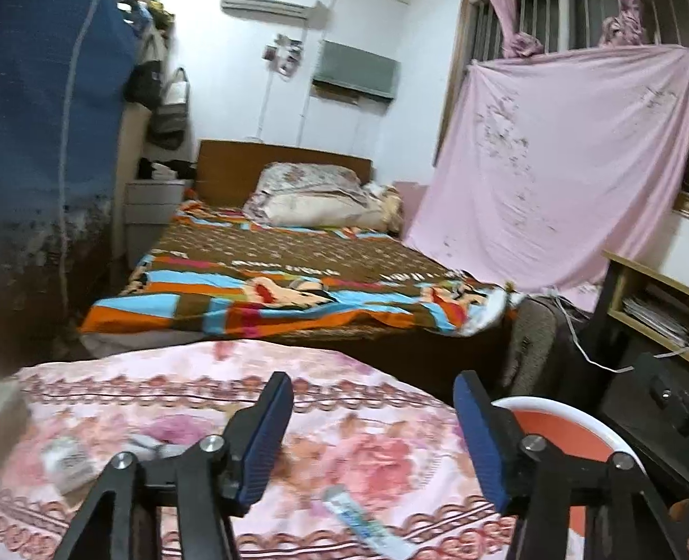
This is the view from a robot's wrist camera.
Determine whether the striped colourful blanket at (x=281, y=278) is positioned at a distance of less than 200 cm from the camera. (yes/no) Yes
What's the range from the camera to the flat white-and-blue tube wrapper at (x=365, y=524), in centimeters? 17.6 cm
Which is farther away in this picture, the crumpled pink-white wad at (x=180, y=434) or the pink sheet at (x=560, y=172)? The pink sheet
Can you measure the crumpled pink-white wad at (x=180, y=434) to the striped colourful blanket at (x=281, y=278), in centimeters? 83.0 cm
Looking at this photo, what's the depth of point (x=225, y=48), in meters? 2.011 m
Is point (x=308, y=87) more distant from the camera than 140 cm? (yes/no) Yes
